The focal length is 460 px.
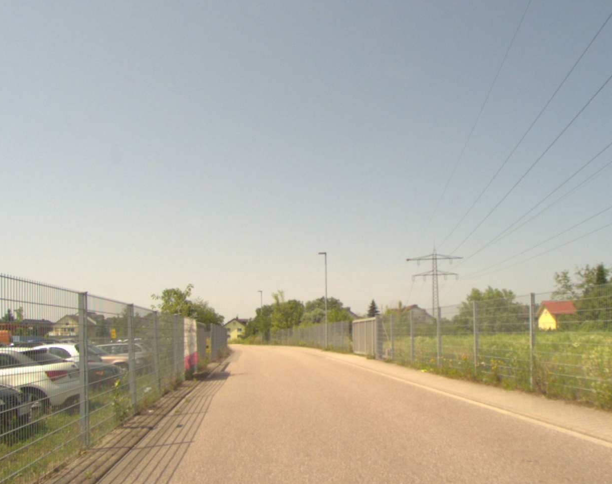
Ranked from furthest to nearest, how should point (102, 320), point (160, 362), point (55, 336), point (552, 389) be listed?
point (160, 362) → point (552, 389) → point (102, 320) → point (55, 336)

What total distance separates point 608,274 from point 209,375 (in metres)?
80.3

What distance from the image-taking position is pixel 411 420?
745 cm

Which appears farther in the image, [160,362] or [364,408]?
[160,362]

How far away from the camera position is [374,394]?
10685 mm

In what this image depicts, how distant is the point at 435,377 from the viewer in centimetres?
1316

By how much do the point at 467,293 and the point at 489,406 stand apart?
61569mm

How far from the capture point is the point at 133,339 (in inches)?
344

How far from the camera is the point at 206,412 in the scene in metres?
9.27

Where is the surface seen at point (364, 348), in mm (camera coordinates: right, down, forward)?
(3315, 5912, 24914)

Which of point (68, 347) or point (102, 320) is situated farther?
point (102, 320)

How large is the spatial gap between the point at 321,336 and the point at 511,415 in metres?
32.4

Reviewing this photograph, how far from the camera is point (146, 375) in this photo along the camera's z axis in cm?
958

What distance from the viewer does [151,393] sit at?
9759 mm

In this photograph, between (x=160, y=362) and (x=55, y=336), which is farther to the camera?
(x=160, y=362)

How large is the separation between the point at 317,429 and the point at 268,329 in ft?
182

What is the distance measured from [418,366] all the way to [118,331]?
10.6m

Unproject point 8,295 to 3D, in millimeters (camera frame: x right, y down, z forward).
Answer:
(-2764, 515, 4445)

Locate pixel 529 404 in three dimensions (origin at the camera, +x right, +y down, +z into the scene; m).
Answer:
(4.33, 3.08, 8.13)

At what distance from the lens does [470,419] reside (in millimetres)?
7258

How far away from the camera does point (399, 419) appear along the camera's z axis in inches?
298

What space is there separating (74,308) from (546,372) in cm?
828

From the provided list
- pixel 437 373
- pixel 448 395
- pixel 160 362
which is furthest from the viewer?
pixel 437 373
